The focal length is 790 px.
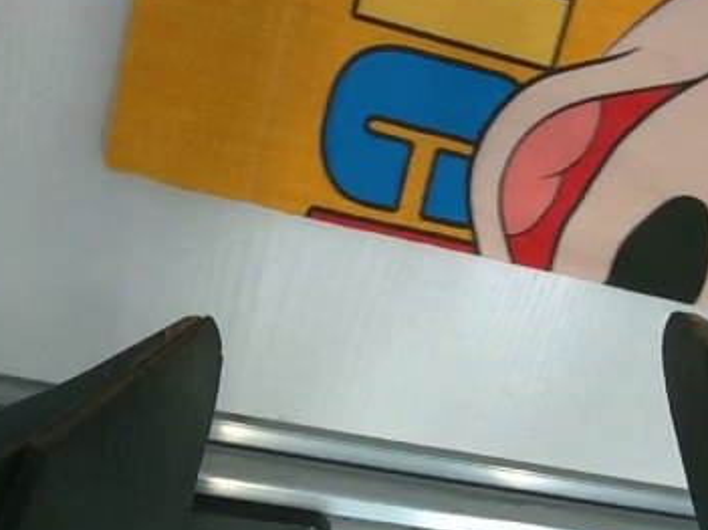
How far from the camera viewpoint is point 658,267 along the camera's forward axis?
298mm

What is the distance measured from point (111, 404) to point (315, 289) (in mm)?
191

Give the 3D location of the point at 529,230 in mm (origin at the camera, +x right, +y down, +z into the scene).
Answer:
(66, -13, 290)

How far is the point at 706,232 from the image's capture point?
0.294 m

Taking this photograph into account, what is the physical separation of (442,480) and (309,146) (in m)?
0.153

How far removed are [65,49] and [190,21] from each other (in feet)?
0.134

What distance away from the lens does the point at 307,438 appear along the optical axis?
319 millimetres

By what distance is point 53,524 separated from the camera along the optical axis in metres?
0.091

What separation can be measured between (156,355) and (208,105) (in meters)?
0.161

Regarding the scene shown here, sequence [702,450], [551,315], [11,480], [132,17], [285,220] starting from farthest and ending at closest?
[551,315] > [285,220] > [132,17] > [702,450] > [11,480]

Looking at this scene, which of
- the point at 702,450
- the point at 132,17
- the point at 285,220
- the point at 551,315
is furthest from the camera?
the point at 551,315

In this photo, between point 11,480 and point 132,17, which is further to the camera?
point 132,17

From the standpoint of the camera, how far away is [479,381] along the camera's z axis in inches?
12.38

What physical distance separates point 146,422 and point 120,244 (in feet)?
0.587

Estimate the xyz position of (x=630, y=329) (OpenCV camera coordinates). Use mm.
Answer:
(111, 26, 309)

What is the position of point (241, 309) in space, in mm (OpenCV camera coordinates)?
(-41, 16, 297)

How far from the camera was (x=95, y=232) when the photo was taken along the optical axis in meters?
0.283

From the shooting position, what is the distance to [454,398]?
31.6cm

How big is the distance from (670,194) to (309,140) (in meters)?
0.137

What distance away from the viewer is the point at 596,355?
31.3 cm

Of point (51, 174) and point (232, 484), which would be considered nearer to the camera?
point (51, 174)

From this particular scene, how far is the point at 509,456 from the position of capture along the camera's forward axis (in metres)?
0.329

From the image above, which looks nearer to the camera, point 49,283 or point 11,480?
point 11,480
